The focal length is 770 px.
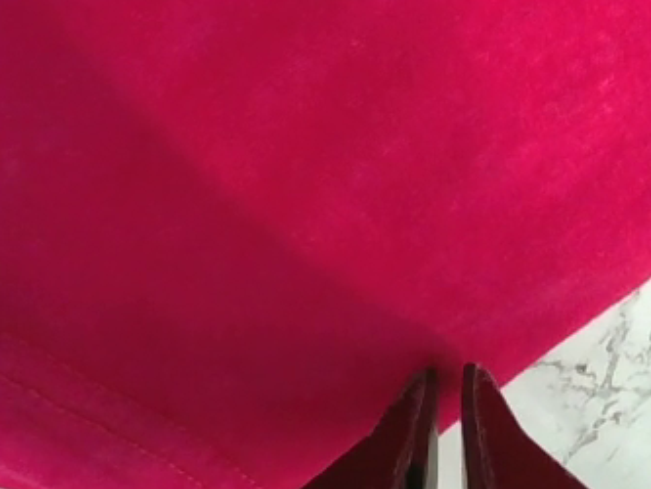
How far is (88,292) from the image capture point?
11.9cm

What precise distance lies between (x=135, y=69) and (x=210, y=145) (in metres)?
0.01

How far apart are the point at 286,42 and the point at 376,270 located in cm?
4.3

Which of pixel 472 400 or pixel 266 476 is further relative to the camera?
pixel 266 476

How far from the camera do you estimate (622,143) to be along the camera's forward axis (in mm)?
128

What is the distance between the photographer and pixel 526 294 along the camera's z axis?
14.4 centimetres

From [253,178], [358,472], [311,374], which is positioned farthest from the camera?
[311,374]

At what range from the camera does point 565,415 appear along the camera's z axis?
0.602 ft

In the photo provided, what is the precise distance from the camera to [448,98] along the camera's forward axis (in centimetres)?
11.5

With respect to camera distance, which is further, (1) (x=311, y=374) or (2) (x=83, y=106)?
(1) (x=311, y=374)

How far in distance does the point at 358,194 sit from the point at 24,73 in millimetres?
48

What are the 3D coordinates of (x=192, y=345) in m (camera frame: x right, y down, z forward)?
(-0.021, 0.017, 0.131)

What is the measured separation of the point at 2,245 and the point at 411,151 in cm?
5.8

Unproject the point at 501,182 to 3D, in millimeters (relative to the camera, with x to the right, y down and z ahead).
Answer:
(30, -10, 127)

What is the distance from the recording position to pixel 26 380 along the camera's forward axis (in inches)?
4.94

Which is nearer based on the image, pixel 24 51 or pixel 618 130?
pixel 24 51

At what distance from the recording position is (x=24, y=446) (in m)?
0.13

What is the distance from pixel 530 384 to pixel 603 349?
0.02 m

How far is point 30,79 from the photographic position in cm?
9.8

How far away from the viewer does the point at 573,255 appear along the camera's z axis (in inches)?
5.55

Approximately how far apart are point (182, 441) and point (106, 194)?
2.16 inches

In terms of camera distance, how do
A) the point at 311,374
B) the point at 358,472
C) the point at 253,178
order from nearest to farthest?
the point at 358,472, the point at 253,178, the point at 311,374

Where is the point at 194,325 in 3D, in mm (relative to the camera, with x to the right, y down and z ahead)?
(-21, 13, 129)
